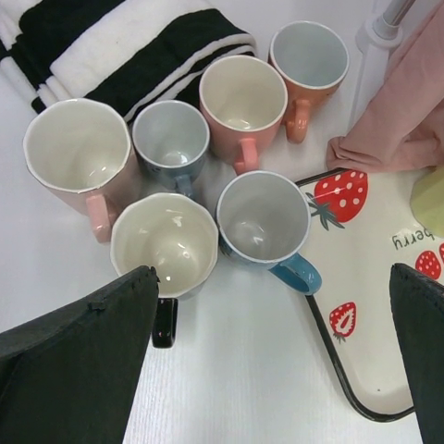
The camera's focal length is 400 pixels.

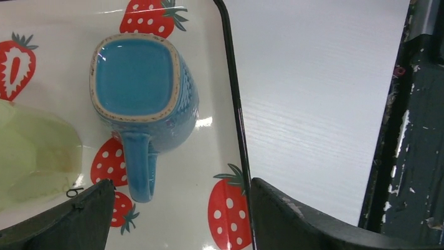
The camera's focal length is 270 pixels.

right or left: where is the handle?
Left.
